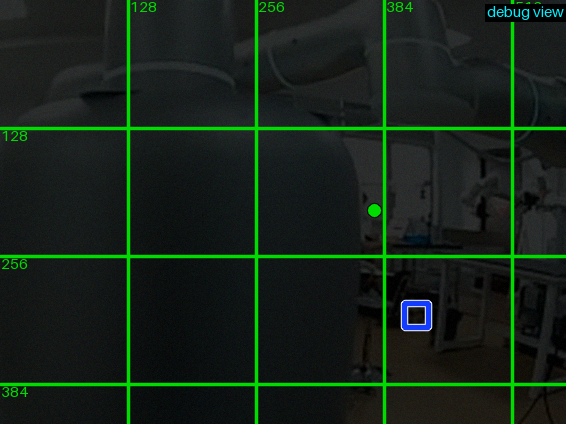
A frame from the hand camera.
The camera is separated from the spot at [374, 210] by 529 centimetres.
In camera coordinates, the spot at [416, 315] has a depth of 426 centimetres.
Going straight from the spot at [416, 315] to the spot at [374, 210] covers 144 centimetres.
